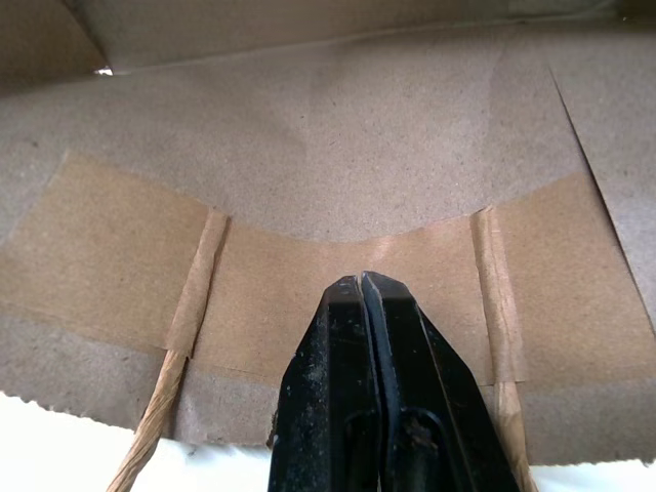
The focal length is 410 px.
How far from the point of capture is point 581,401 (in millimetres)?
79

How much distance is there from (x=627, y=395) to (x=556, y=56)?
11.8 centimetres

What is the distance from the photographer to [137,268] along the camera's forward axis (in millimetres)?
112

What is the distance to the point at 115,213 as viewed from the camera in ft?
0.397

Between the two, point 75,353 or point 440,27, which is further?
point 440,27

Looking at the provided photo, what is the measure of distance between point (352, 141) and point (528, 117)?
5.9 centimetres

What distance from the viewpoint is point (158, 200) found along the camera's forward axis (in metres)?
0.129

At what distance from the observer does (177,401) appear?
3.75 inches

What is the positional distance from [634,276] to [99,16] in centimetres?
19.5

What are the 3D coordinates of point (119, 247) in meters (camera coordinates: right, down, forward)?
(-0.058, 0.000, 0.114)

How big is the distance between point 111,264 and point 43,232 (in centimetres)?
2.4

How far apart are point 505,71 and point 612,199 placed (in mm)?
68

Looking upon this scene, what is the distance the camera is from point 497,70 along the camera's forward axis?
14.7cm

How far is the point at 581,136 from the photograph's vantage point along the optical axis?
0.119m

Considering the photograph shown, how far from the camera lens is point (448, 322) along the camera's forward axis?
0.326 feet

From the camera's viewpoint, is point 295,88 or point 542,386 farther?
point 295,88

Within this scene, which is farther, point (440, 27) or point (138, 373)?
point (440, 27)

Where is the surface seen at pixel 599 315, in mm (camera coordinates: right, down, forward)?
(61, 15, 88)

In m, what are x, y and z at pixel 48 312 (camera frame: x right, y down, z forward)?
(-0.068, 0.016, 0.099)

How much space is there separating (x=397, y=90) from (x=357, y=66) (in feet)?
0.070

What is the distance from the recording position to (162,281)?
111 millimetres
